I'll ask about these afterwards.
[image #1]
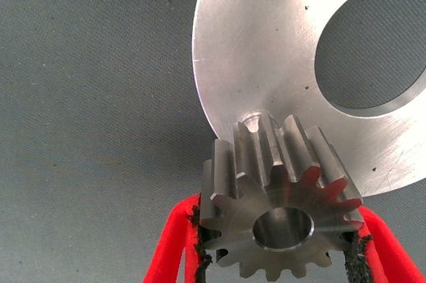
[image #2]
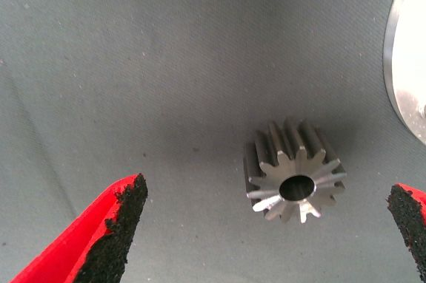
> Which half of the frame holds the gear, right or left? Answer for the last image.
Right.
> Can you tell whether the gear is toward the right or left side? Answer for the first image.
Right.
